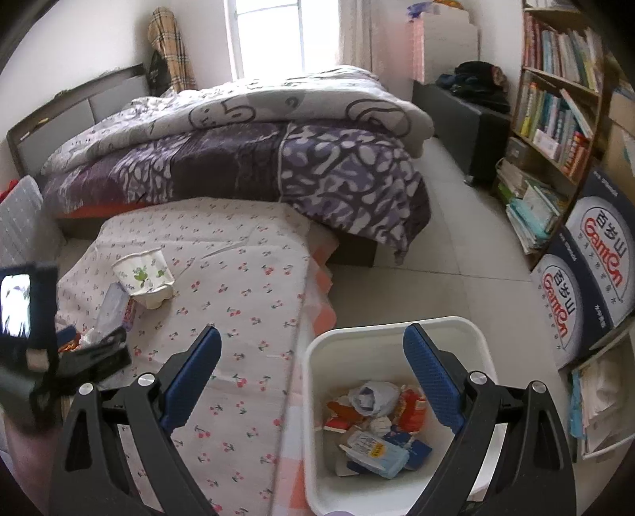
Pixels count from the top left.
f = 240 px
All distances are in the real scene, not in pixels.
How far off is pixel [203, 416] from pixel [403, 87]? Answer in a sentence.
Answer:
They're about 2578 mm apart.
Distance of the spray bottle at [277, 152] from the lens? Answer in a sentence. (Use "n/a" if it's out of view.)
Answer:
n/a
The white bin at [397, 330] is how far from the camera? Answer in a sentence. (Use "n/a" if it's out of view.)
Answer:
It's about 269 mm away.
